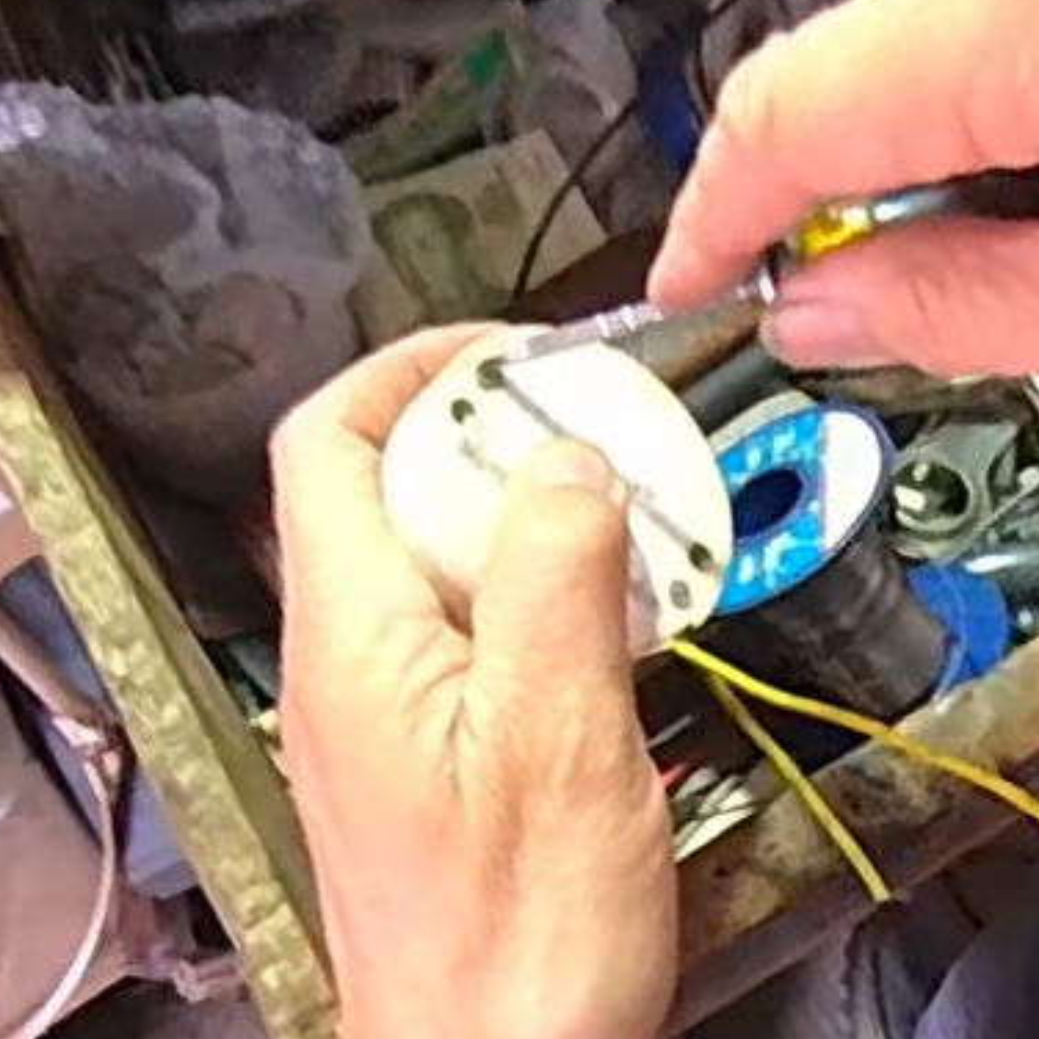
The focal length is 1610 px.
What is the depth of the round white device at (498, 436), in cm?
28.6
